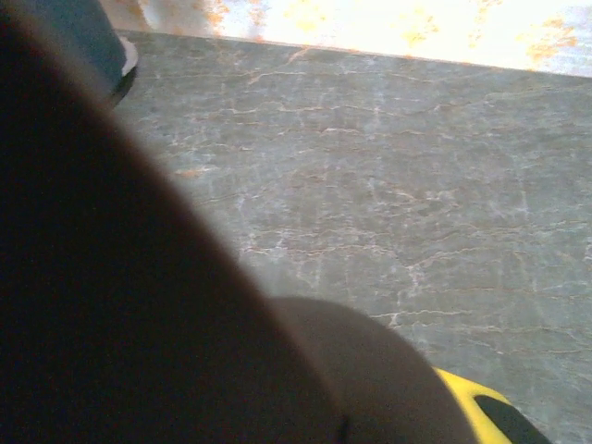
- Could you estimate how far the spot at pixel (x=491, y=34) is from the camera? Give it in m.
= 0.412
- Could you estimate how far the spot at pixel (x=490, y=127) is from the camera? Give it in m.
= 0.380
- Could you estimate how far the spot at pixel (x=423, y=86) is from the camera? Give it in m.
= 0.427
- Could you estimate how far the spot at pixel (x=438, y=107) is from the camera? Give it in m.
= 0.404
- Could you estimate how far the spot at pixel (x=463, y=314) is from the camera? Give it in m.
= 0.273
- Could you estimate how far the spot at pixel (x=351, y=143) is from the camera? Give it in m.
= 0.385
